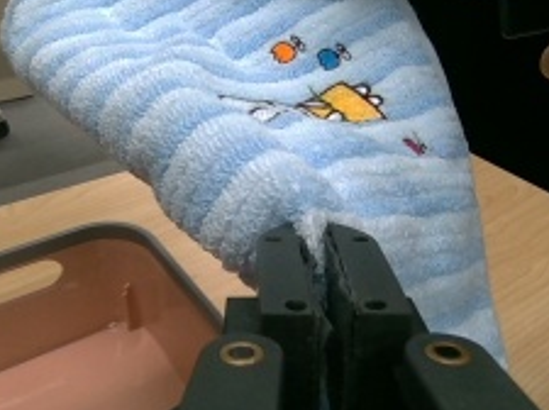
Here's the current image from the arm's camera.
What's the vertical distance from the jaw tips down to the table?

8.5 inches.

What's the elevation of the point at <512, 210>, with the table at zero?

0.0 inches.

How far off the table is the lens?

11.4 inches.

